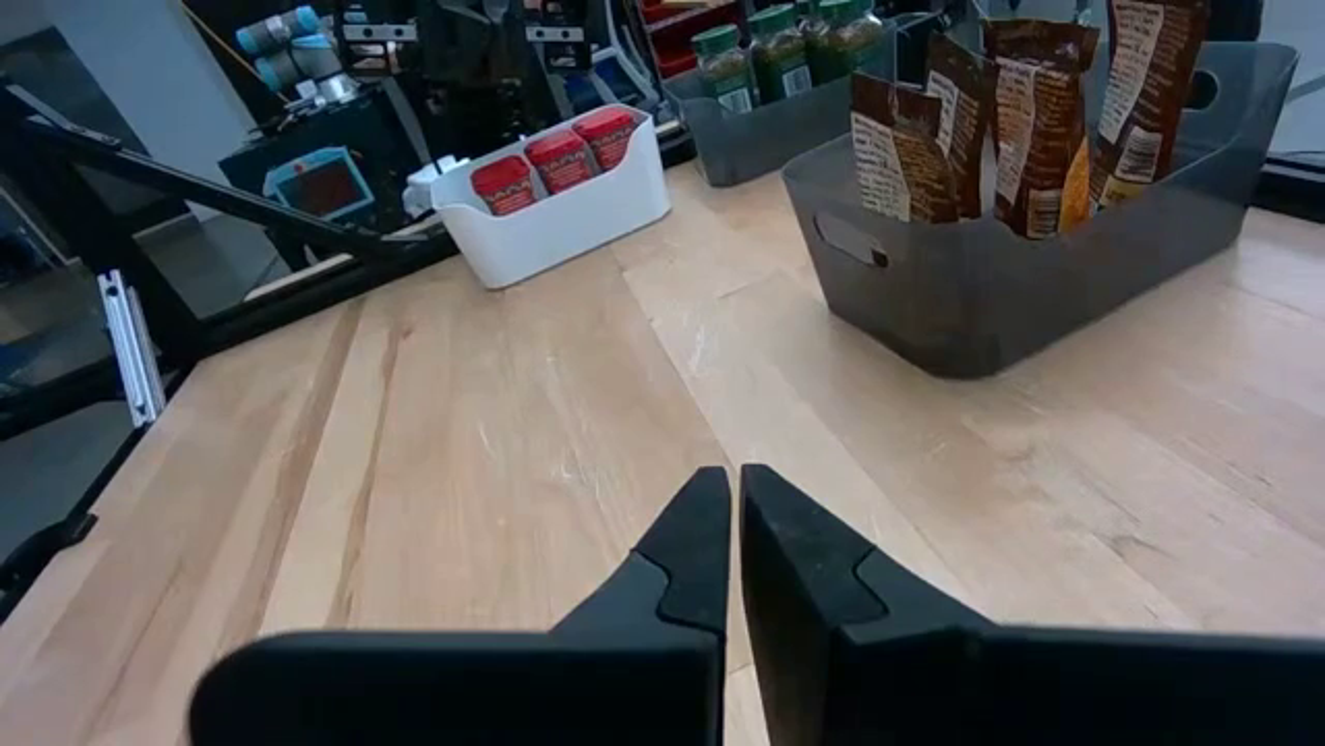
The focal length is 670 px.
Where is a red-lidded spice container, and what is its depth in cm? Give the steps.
Position in the image: (504, 179)
Opposite edges: (480, 197), (531, 174)
Size in pixels = √((531 - 480)² + (197 - 174)²) = 56 px
Actual size ≈ 4.6 cm
Distance from the camera = focal length × actual size / size in pixels = 670 × 4.6 / 56 = 55.0 cm
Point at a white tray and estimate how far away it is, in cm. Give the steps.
Position in the image: (512, 245)
Opposite edges: (456, 238), (658, 151)
Size in pixels = √((658 - 456)² + (238 - 151)²) = 220 px
Actual size ≈ 17.9 cm
Distance from the camera = focal length × actual size / size in pixels = 670 × 17.9 / 220 = 54.5 cm
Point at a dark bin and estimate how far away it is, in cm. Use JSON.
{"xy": [963, 293], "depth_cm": 27.0}
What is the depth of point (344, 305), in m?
0.672
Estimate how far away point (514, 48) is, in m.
0.479
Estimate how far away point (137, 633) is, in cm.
34.1
